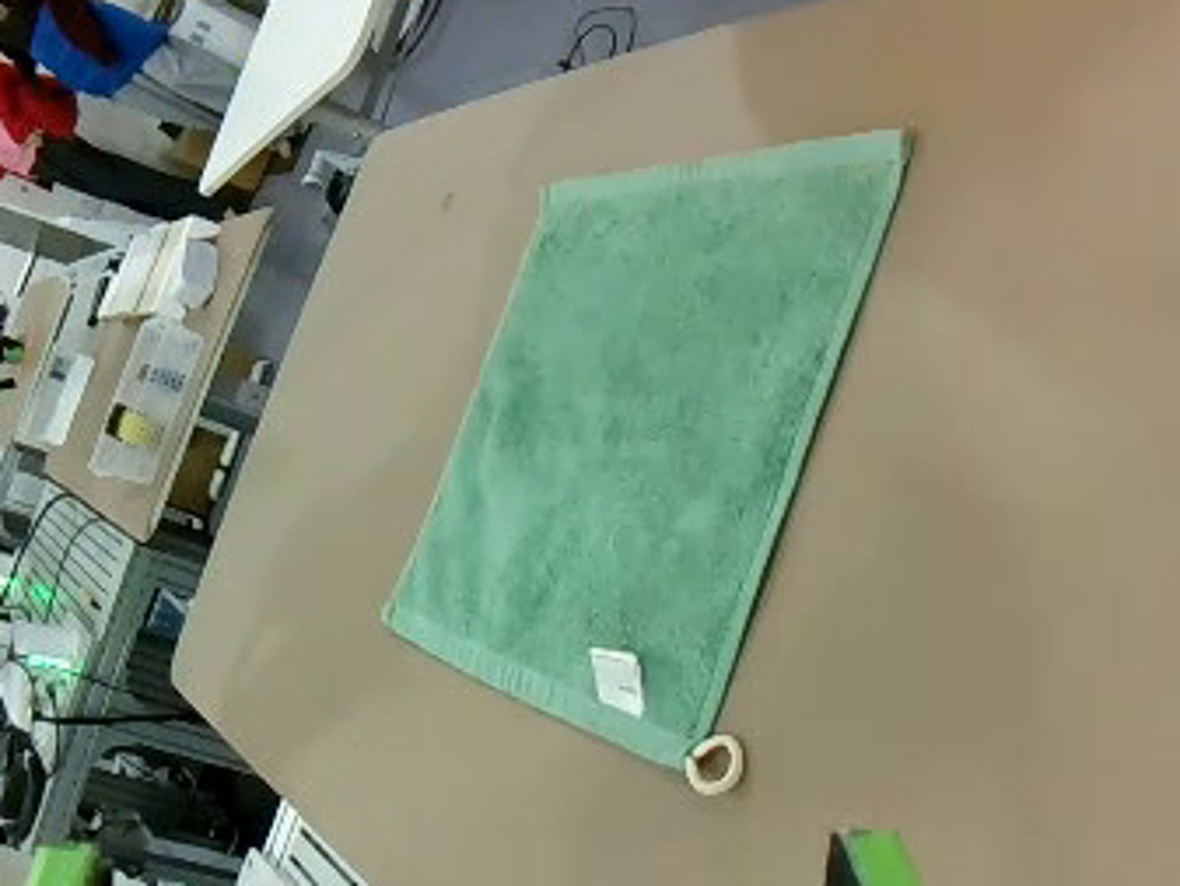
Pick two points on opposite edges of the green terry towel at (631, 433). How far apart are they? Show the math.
Actual size: about 33.6 cm
Edges: (537, 705), (727, 159)
Size in pixels = sqrt((727 - 537)^2 + (705 - 159)^2) = 578 px
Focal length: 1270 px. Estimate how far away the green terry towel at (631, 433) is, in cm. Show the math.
Depth = focal length * actual size / size in pixels = 1270 * 33.6 / 578 = 73.8 cm
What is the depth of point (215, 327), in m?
2.23
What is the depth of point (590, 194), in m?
0.84
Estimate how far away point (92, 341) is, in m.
2.75
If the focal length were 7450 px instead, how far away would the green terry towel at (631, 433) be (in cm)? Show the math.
Depth = focal length * actual size / size in pixels = 7450 * 33.6 / 578 = 433.1 cm
